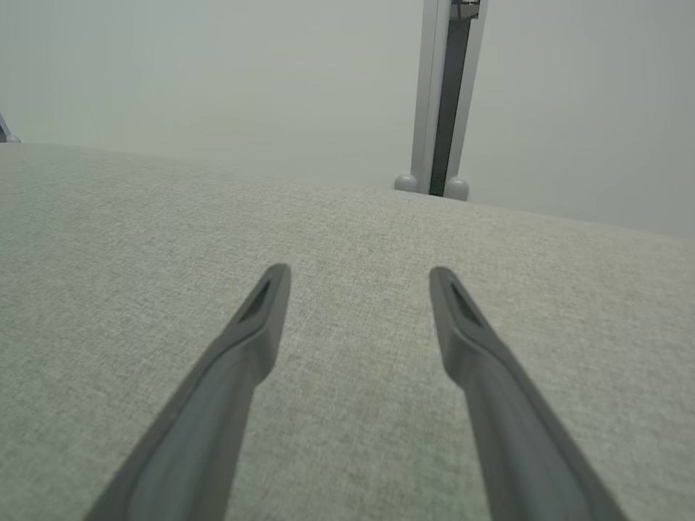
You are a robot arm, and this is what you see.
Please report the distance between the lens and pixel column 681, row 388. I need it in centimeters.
11.8 cm.
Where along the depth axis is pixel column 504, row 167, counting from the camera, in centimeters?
54.9 cm.
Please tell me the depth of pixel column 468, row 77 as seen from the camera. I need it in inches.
20.0 in.
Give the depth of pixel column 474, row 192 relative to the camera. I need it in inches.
23.1 in.
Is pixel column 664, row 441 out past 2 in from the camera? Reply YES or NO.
YES.
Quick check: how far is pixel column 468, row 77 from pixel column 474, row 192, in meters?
0.173 m.
